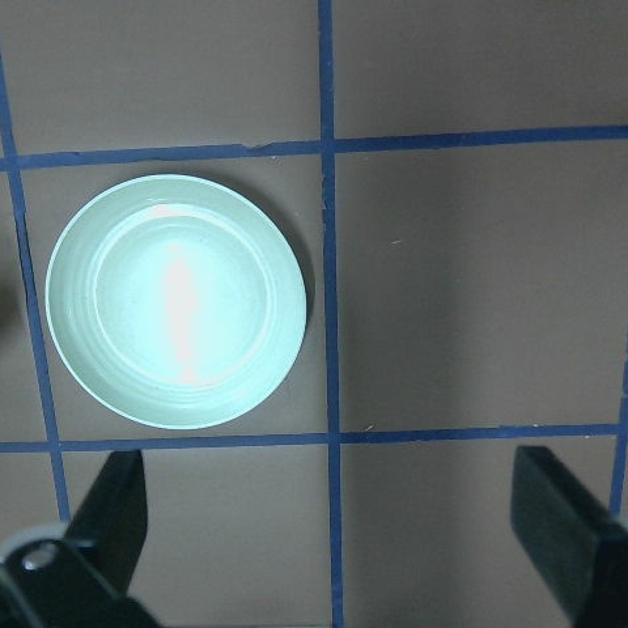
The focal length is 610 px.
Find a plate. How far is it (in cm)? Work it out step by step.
Position in the image: (175, 291)
Edges: (46, 301), (305, 301)
Size in the image = 305 − 46 = 259 px
Actual size ≈ 19.6 cm
Depth = focal length × actual size ÷ size in the image = 610 × 19.6 ÷ 259 = 46.2 cm
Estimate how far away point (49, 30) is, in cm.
43.7
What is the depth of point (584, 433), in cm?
50.7
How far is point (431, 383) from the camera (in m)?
0.499
